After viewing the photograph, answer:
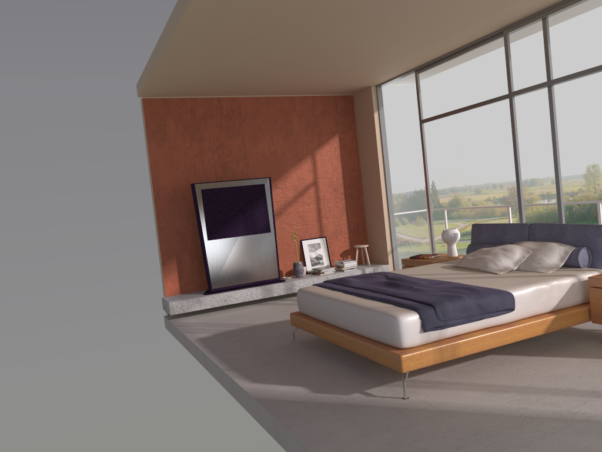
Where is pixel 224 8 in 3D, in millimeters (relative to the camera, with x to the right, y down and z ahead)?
(-658, -1876, 4503)

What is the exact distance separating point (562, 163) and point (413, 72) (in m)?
18.4

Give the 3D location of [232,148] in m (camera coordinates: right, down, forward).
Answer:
(-1.05, -1.19, 8.00)

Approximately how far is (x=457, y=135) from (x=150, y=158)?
19.4 meters

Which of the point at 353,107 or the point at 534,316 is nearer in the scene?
the point at 534,316

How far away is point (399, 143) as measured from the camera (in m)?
24.9

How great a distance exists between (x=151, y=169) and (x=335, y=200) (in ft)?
9.88

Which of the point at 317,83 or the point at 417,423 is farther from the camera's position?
the point at 317,83

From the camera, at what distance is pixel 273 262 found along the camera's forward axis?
7772 mm

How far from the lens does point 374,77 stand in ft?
25.6

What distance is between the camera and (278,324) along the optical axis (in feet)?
20.5

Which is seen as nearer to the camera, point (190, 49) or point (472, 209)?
point (190, 49)

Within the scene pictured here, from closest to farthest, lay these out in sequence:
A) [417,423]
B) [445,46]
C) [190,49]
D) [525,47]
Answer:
[417,423]
[190,49]
[445,46]
[525,47]

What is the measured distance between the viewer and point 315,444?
308 centimetres

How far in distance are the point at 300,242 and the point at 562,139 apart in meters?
19.0

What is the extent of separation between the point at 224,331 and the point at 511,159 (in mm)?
20731

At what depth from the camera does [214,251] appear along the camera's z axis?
292 inches

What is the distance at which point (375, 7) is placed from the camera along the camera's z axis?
4861 mm

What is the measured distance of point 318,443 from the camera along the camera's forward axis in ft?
10.1

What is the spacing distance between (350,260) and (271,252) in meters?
1.37

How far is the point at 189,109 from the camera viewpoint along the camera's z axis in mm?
7732

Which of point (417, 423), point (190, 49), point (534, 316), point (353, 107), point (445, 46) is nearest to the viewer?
point (417, 423)

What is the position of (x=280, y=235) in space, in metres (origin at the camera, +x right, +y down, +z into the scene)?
(-0.32, 0.15, 8.33)
